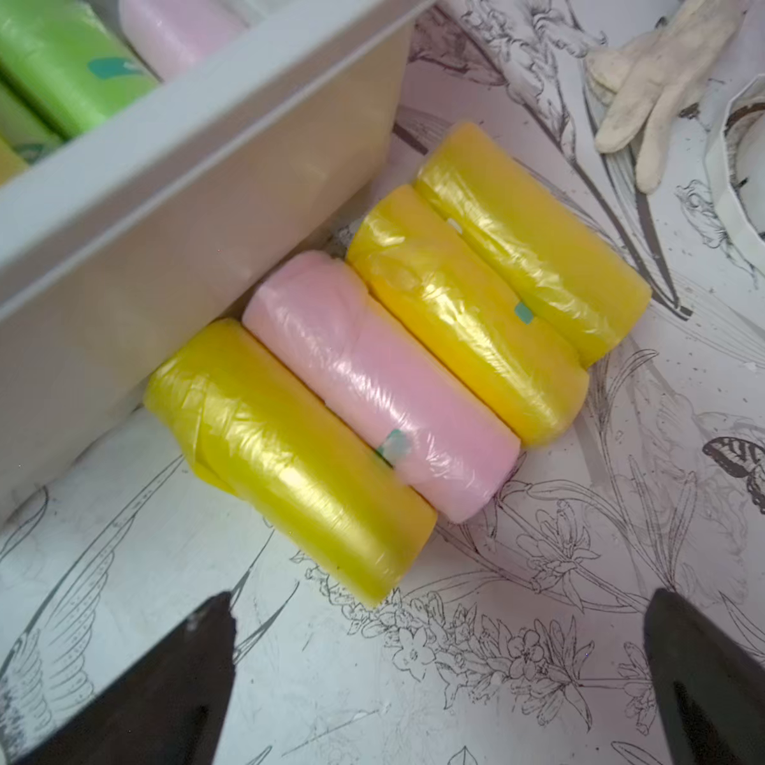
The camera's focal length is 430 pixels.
[request] A curtain drawn across the picture starting from the right side would cover which first, the topmost green roll at 50,43 or the pink roll at 313,314?
[reply] the pink roll
[request] In a left-right flipped copy of this picture, which side would the pink roll at 313,314 be on relative to the topmost green roll at 50,43, left or right?
[reply] left
[request] In the camera image, does the yellow roll at 262,439 fail to be on the gripper's left?
[reply] no
